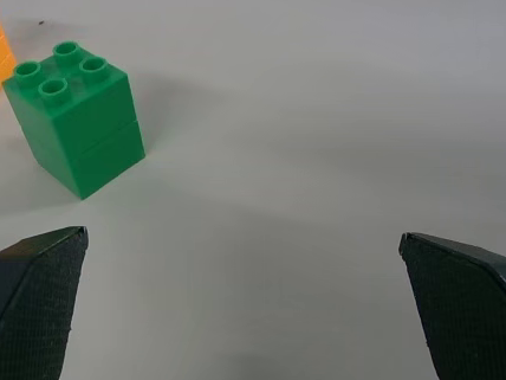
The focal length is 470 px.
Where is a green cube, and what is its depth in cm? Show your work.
Pixel: (72, 103)
Edge pixels: (50, 57), (112, 177)
Apparent size = √((112 - 50)² + (177 - 57)²) = 135 px
Actual size ≈ 4.9 cm
Depth = focal length × actual size / apparent size = 470 × 4.9 / 135 = 17.1 cm
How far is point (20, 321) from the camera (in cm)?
6.7
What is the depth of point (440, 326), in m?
0.09
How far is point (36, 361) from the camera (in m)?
0.07
